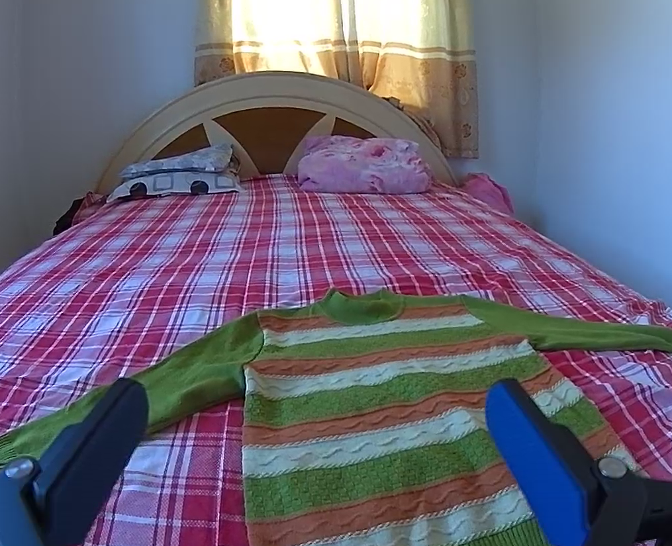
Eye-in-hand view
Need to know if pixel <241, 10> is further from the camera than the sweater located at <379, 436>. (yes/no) Yes.
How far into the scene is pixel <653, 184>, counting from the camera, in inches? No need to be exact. 54
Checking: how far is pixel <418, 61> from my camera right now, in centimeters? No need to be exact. 192
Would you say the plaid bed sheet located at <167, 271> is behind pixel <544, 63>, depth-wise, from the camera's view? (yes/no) No.
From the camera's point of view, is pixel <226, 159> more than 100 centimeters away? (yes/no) Yes.
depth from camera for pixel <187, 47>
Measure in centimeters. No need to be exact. 174
